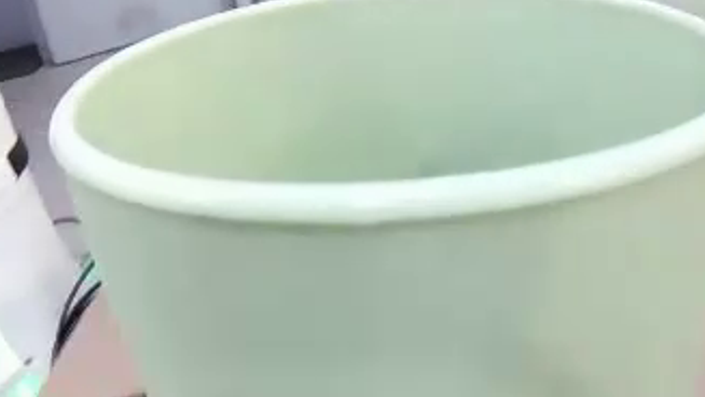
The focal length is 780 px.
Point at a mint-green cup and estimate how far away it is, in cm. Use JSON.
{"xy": [410, 227], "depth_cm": 5.7}
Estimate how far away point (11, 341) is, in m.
0.612
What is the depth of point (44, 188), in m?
2.714
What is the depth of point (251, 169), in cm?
12.1
